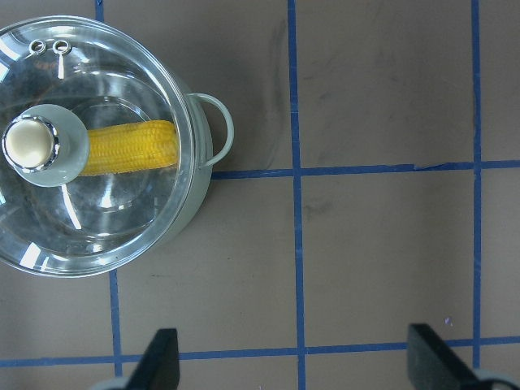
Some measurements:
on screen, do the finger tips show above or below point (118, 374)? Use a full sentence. The finger tips appear above point (118, 374) in the photo.
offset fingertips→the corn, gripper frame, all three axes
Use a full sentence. From the current fingertip position, the corn is reached by moving 0.13 metres left, 0.09 metres up and 0.24 metres forward.
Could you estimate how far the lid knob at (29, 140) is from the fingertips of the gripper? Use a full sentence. The gap between the jaw tips and the lid knob at (29, 140) is about 0.25 metres.
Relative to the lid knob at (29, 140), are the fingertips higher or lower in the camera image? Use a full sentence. In the camera image, the fingertips appear lower than the lid knob at (29, 140).
